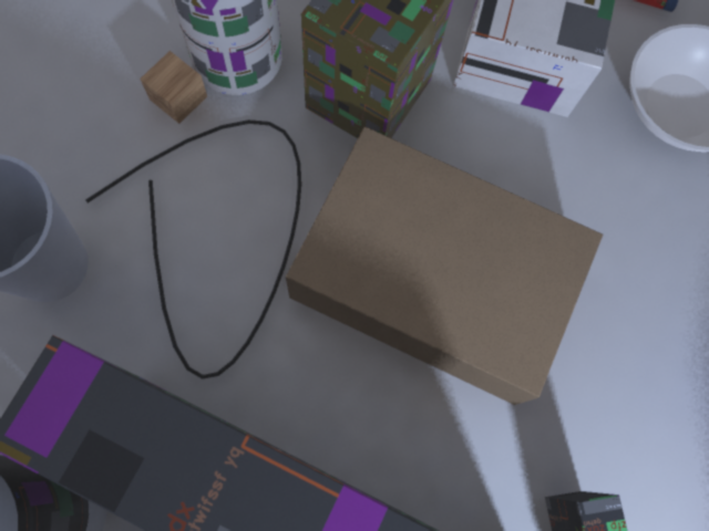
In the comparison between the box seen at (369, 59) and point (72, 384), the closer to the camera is point (72, 384).
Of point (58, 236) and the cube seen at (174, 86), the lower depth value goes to point (58, 236).
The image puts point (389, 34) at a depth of 457 mm.
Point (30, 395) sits 339 mm from the camera.
